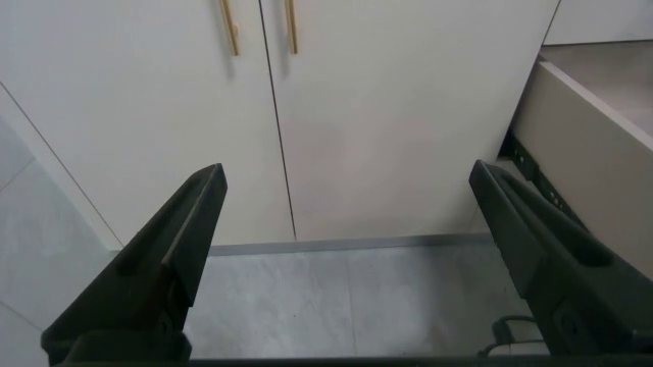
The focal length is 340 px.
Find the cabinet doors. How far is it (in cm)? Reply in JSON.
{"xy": [388, 112], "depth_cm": 56.0}
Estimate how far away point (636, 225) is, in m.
0.389
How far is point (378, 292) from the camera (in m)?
0.791
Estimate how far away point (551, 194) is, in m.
0.528
